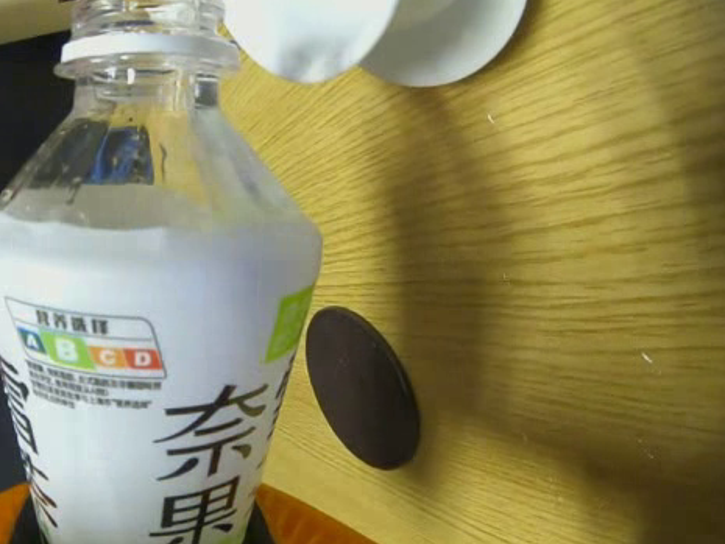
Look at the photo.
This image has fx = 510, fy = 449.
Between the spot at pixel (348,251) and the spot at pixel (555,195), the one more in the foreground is the spot at pixel (555,195).
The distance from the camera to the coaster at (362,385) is 263 mm.
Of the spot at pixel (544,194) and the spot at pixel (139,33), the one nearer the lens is the spot at pixel (139,33).
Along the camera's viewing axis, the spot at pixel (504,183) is 148 mm out.
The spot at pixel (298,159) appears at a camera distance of 243 mm.
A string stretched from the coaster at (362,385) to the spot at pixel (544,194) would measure 164 mm.
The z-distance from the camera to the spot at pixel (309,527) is 114 mm.
